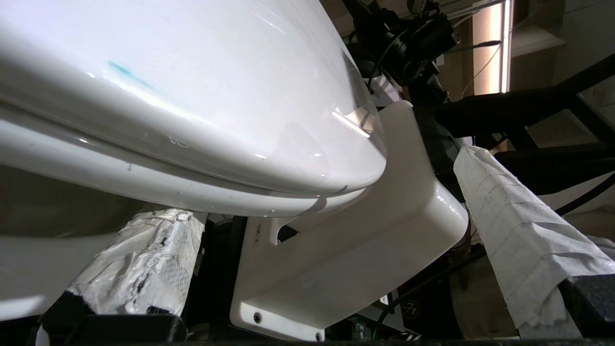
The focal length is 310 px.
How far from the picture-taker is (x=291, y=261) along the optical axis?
0.32 m

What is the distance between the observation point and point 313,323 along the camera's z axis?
38.9 cm

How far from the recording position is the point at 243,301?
0.34 meters

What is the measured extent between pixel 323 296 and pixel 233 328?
0.356ft

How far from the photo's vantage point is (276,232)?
0.36m

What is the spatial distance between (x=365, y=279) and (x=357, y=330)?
212mm

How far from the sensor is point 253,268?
35.4 cm

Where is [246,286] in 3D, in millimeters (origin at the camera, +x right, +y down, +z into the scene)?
(-72, 122, 346)

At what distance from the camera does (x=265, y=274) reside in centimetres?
33.4

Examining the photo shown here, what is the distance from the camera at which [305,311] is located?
36.2 centimetres

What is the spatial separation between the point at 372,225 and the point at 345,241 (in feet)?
0.10

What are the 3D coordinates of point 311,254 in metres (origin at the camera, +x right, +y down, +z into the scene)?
(0.001, 0.075, 0.301)

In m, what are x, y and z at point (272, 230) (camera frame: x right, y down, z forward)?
(-0.045, 0.064, 0.369)

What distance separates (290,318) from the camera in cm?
37.4

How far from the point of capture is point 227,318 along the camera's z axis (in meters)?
0.35

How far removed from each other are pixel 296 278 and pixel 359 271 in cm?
6.2
